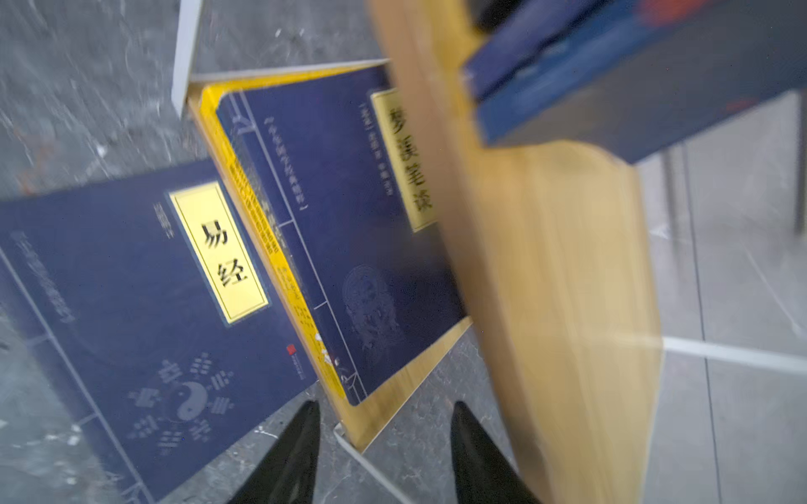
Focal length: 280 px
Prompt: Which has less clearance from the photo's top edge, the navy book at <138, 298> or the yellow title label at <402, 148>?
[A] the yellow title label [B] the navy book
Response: [A]

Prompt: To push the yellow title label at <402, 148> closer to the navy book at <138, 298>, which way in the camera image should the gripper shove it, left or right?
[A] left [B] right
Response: [A]

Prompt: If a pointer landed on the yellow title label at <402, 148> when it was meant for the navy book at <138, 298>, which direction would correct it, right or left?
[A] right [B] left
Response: [B]

